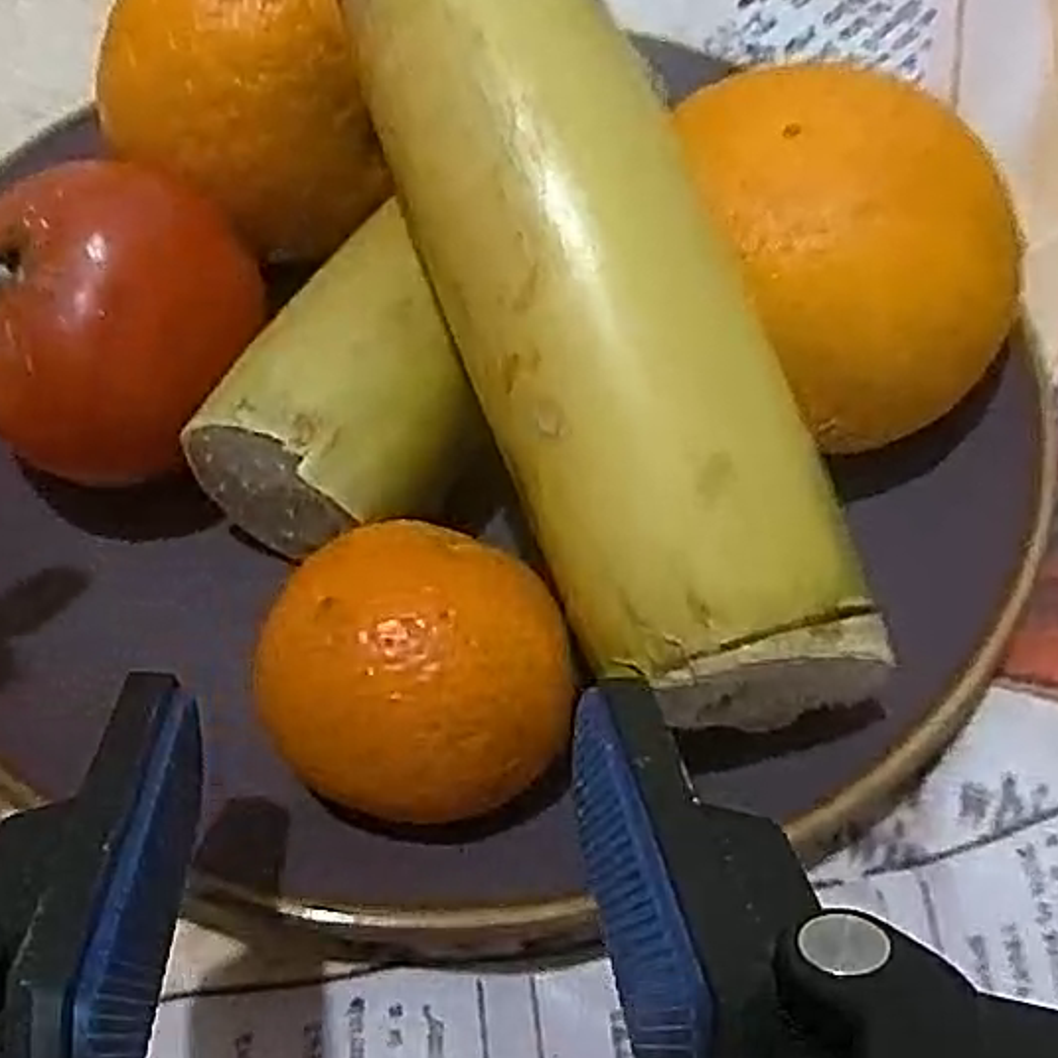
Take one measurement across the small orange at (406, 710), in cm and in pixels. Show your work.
True size: about 3.5 cm
Edge pixels: (378, 824), (452, 529)
Size in the image = sqrt((452 - 378)^2 + (824 - 529)^2) = 304 px
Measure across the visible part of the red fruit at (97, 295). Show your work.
True size: about 4.5 cm
Edge pixels: (11, 453), (165, 172)
Size in the image = sqrt((165 - 11)^2 + (453 - 172)^2) = 320 px
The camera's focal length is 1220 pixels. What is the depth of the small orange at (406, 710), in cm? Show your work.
Depth = focal length * true size / size in the image = 1220 * 3.5 / 304 = 14.0 cm
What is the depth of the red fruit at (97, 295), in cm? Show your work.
Depth = focal length * true size / size in the image = 1220 * 4.5 / 320 = 17.2 cm
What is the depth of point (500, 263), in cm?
14.0
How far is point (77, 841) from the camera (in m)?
0.090
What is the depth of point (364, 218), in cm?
19.8
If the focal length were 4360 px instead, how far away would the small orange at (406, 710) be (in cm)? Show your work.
Depth = focal length * true size / size in the image = 4360 * 3.5 / 304 = 50.2 cm
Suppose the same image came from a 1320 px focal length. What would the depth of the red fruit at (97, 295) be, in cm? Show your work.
Depth = focal length * true size / size in the image = 1320 * 4.5 / 320 = 18.6 cm
